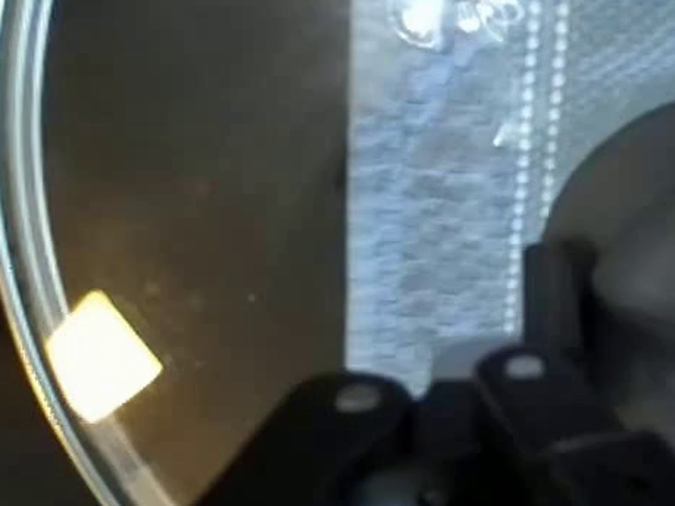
Query: Between the spot at <341, 202> and the spot at <612, 366>, which is at greater depth?
Result: the spot at <341, 202>
Query: How far off is the spot at <405, 108> from whoever took this picture?
Result: 350 millimeters
Query: What depth would a depth sensor at the camera report for the spot at <588, 49>?
Result: 328 millimeters
Query: How far from the camera would you say the spot at <444, 21> is?
Result: 335 millimeters
Query: What is the distance between the spot at <540, 65> and the spot at <588, 49>, measured point to point?
Result: 16 millimeters
Query: camera to the spot at <540, 65> distance pls
Result: 334 millimeters
Query: If I drew a straight line from the spot at <341, 202> to the spot at <444, 21>, how long would it be?
Result: 74 millimeters
Query: Is the spot at <403, 103> less than 200 millimeters out from the lens?
Result: no
